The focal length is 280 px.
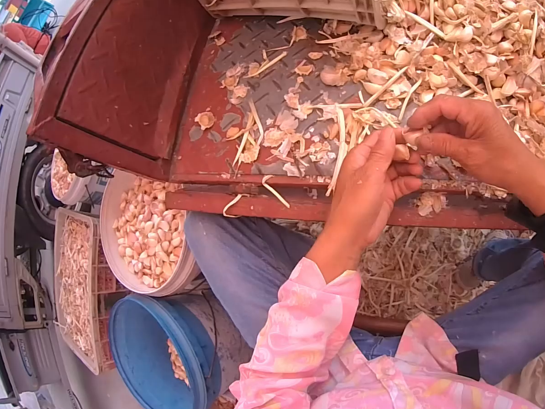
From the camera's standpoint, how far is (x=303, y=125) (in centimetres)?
35.1

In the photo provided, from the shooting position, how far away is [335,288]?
0.804ft

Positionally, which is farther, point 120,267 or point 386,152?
point 120,267

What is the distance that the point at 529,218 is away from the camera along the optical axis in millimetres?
179

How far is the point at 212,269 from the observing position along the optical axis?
414 mm

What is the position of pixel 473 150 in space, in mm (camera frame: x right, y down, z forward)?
(160, -44, 180)

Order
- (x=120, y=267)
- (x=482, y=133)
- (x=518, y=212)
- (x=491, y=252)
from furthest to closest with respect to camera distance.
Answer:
(x=120, y=267)
(x=491, y=252)
(x=518, y=212)
(x=482, y=133)

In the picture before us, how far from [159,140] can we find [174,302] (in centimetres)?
34.7

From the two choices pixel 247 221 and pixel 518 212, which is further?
pixel 247 221

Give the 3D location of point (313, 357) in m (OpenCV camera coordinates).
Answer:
(0.034, 0.161, 0.261)

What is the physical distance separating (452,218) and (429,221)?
0.101ft

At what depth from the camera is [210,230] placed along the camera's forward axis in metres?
0.420

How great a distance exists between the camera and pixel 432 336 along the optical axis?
1.028ft

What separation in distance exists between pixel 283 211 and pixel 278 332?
0.149m

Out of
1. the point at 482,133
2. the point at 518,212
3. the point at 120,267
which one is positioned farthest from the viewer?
the point at 120,267

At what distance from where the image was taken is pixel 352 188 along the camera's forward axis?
23.3 centimetres

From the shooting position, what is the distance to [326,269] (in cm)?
24.6

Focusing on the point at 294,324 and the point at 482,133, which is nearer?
the point at 482,133

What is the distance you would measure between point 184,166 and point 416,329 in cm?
42.6

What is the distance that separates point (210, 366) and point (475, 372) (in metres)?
0.455

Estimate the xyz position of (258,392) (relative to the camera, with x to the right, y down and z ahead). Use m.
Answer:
(-0.026, 0.183, 0.231)

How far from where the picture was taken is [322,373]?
30.5cm

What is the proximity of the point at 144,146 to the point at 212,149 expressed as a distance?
0.101m
